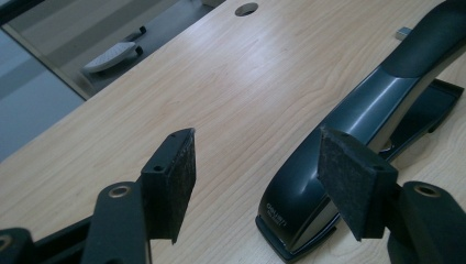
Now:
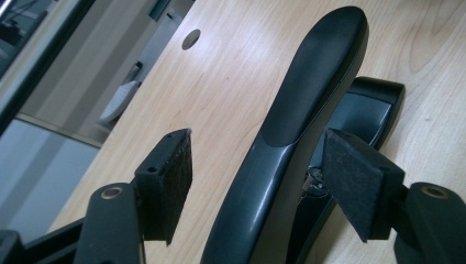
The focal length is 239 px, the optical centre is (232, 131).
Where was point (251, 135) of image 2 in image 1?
[305, 99]
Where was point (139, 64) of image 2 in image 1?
[142, 29]
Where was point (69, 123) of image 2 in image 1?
[56, 55]
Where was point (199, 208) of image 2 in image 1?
[238, 147]
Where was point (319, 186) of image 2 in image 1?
hidden
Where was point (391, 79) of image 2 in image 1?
[449, 84]
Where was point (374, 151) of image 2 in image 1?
on the gripper
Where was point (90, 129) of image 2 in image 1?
[73, 71]
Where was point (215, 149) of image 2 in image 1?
[264, 102]
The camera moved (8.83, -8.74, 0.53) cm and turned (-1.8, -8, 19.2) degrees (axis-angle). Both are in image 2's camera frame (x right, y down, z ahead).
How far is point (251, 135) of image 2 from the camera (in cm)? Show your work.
Match in image 1: (305, 99)
Lens distortion: small
Without the rotation = (305, 99) rotated by (1.8, 8, -19.2) degrees = (326, 60)
Parallax in x = 326 − 251 = 75 px
Pixels from centre = 326 − 232 = 94 px
Depth = (focal length × move right − pixels from centre × move ahead) ÷ parallax = (239 × 8.83 − 94 × 0.53) ÷ 75 = (2110.37 − 49.82) ÷ 75 = 2060.55 ÷ 75 = 27.5 cm
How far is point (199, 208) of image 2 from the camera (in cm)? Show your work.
Match in image 1: (238, 147)
Lens distortion: small
Without the rotation = (238, 147) rotated by (1.8, 8, -19.2) degrees = (275, 131)
Parallax in y = 131 − 208 = -77 px
Pixels from centre = 131 − 131 = 0 px
Depth = (focal length × move down − pixels from centre × move ahead) ÷ parallax = (239 × (-8.74) − 0 × 0.53) ÷ (-77) = (-2088.86 − 0) ÷ (-77) = -2088.86 ÷ (-77) = 27.1 cm
